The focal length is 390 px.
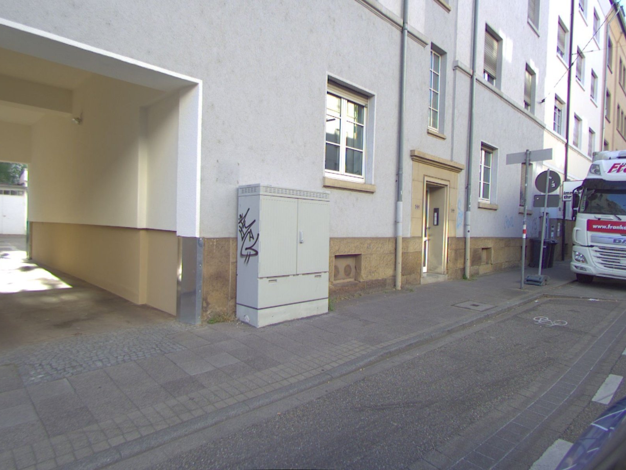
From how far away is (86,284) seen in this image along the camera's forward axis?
7.60 meters

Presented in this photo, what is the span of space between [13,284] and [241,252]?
524 cm

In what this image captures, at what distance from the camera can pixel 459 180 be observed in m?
10.6

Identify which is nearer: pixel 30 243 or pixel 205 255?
pixel 205 255

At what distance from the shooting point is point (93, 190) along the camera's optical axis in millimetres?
7621

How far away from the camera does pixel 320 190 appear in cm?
589

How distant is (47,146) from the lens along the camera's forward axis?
34.0ft

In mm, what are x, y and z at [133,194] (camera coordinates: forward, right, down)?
(6174, -2930, -627)

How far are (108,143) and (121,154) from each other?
2.31 feet

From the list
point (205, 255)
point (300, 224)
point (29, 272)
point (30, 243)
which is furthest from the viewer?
point (30, 243)

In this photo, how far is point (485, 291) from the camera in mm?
8643

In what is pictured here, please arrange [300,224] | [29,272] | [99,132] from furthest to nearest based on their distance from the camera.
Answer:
[29,272], [99,132], [300,224]

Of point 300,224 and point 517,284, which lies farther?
point 517,284

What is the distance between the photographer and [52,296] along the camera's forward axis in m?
6.36

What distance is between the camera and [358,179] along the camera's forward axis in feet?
25.5

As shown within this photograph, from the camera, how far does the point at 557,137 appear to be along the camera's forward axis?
17.4m

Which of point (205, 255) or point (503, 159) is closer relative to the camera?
point (205, 255)

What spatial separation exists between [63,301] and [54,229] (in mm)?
5290

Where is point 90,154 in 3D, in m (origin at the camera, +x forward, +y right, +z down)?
(7.74, -4.58, -1.60)

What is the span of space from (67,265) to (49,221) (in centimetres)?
225

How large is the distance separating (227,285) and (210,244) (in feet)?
2.03

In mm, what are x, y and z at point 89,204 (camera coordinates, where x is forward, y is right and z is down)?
(7784, -4618, -614)

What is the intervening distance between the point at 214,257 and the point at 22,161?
11.0 m
